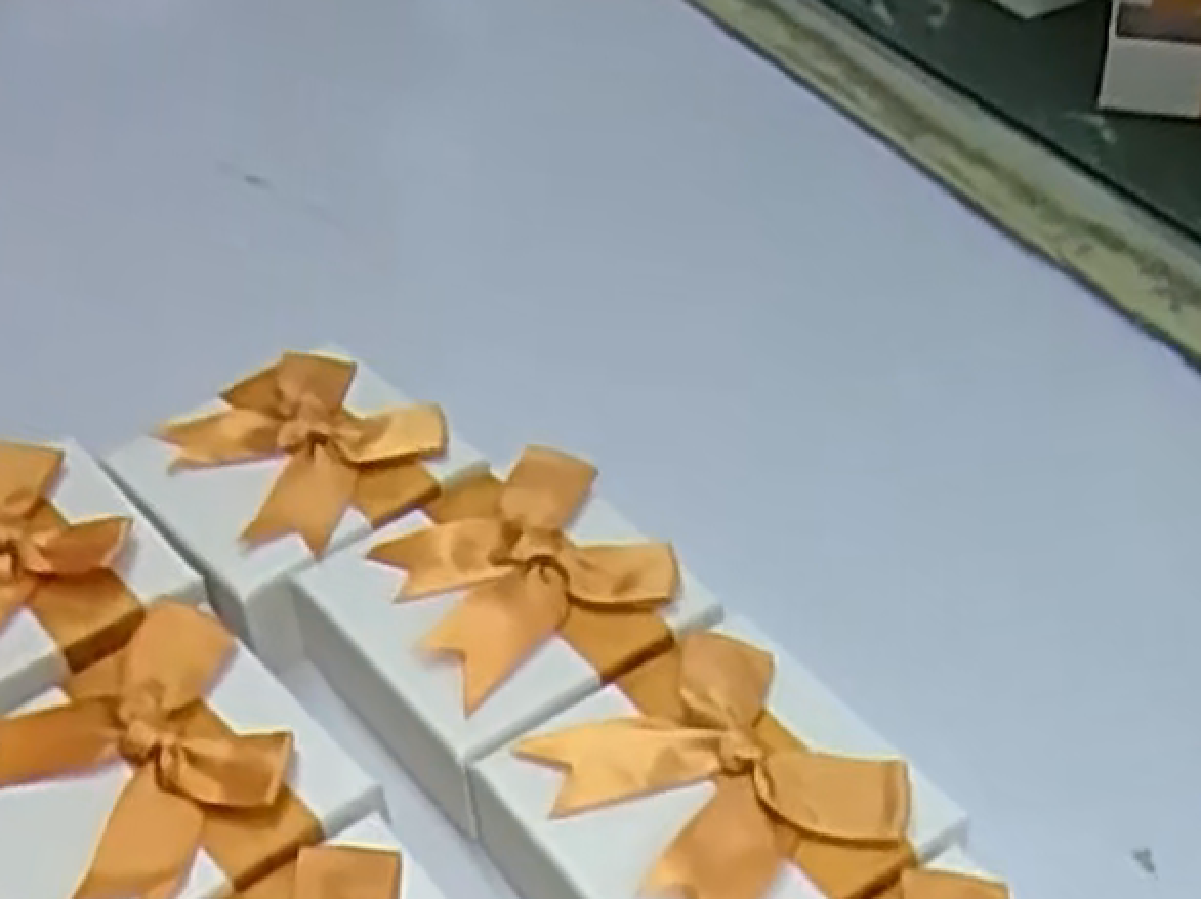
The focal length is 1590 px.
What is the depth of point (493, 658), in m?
0.337
